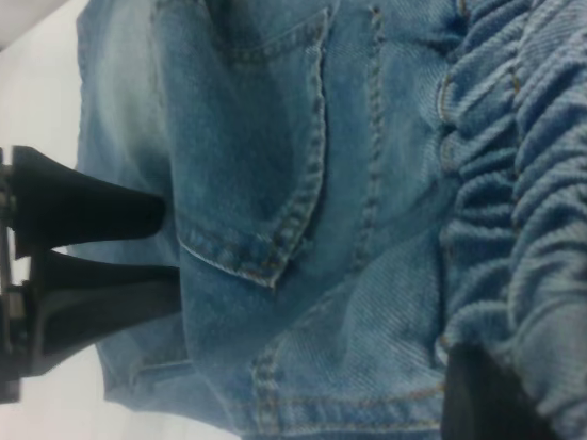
1. is the ruched waistband at x=538, y=168 more distant from the lens than the pocket at x=262, y=159
No.
2. So how far away from us is the surface at x=287, y=48 in this picture? Reply in plain English.
26.5 centimetres, roughly.
3. Please determine how far apart the pocket at x=262, y=159 and the ruched waistband at x=538, y=168 are. Reply in plain English.
The distance is about 12.3 centimetres.
